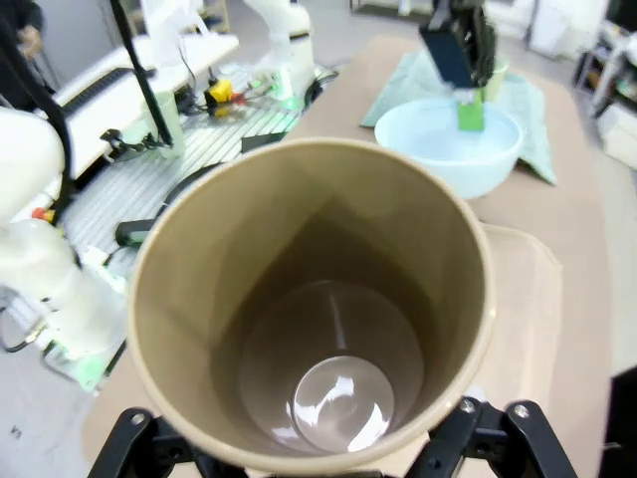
The direct distance between the light blue bowl near (450,144) and the table near (577,199) works out to 16.7 inches.
Comparing the tan-brown cup near (312,329) and the light blue bowl near (450,144), the more distant object is the light blue bowl.
The table near (577,199) lies at roughly 20.9 inches from the camera.
The distance from the camera to the spot at pixel (82,81) comes out to 42.2 inches.
